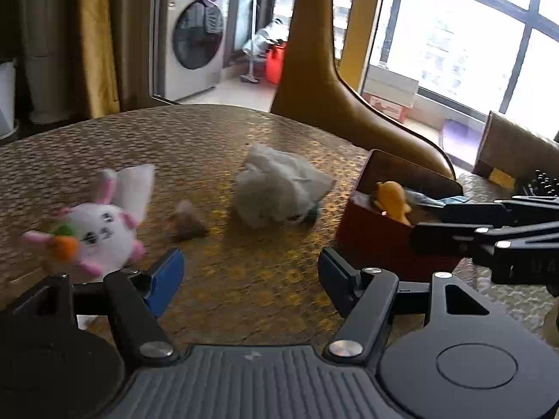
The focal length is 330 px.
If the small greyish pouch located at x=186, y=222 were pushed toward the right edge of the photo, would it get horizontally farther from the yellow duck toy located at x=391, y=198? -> no
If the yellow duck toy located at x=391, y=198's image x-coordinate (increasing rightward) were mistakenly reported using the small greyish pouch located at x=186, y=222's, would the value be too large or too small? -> too small
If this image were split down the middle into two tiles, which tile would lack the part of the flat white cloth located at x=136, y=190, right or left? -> right
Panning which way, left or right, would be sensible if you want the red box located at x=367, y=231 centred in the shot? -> right
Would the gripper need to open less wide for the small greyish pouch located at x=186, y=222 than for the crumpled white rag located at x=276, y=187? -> yes
